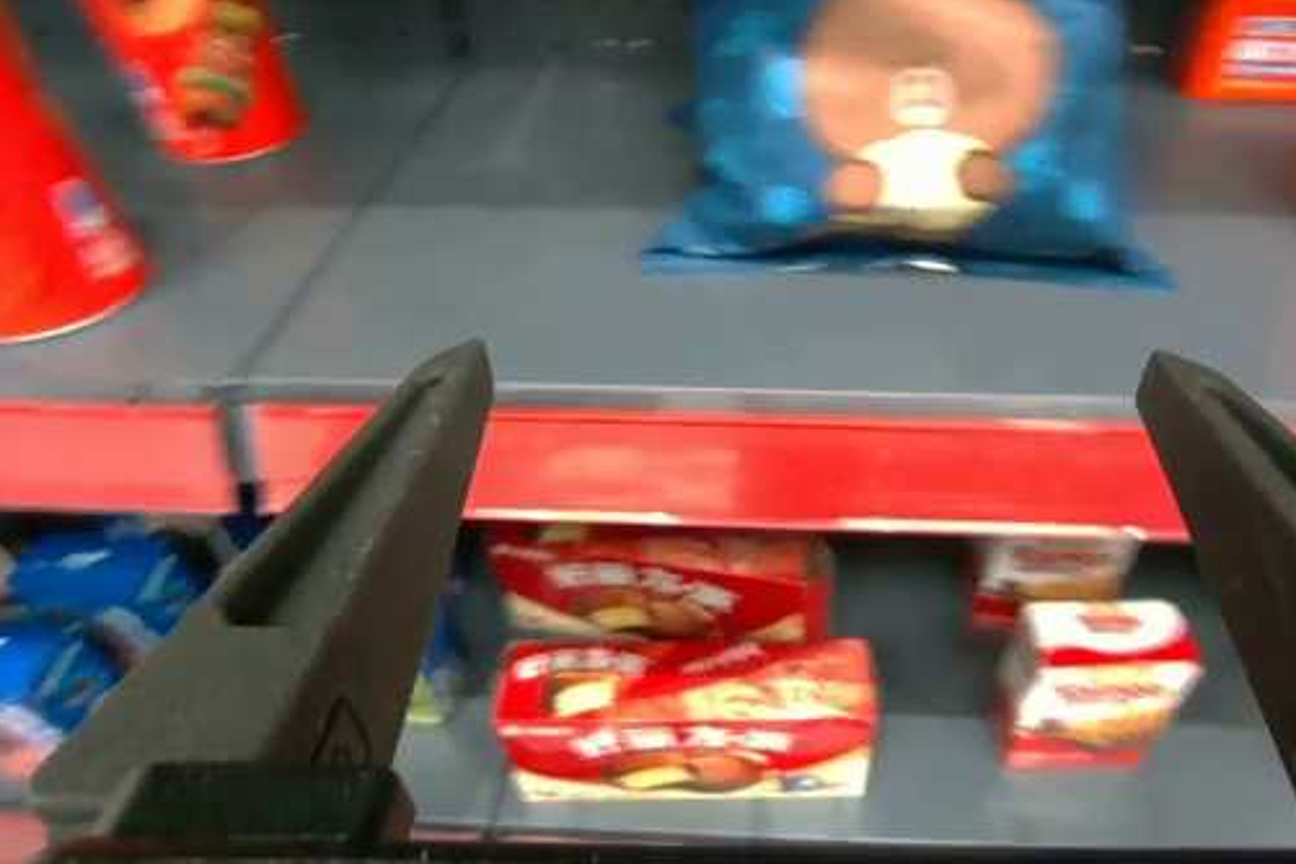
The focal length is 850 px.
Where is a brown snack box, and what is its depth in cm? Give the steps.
Location: (624, 583)
Endpoints: (499, 580), (827, 587)
Span in pixels = sqrt((827 - 499)^2 + (587 - 580)^2) = 328 px
Actual span ≈ 26.1 cm
Depth = focal length * actual span / span in pixels = 850 * 26.1 / 328 = 67.6 cm
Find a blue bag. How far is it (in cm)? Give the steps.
Location: (906, 112)
Endpoints: (696, 97), (1117, 108)
Span in pixels = sqrt((1117 - 696)^2 + (108 - 97)^2) = 421 px
Actual span ≈ 16.3 cm
Depth = focal length * actual span / span in pixels = 850 * 16.3 / 421 = 32.9 cm
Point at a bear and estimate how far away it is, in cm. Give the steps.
Location: (929, 47)
Endpoints: (804, 80), (1051, 103)
Span in pixels = sqrt((1051 - 804)^2 + (103 - 80)^2) = 248 px
Actual span ≈ 9.3 cm
Depth = focal length * actual span / span in pixels = 850 * 9.3 / 248 = 31.9 cm
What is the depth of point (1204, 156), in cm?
43.4
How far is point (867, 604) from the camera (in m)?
0.71
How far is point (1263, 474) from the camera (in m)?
0.10
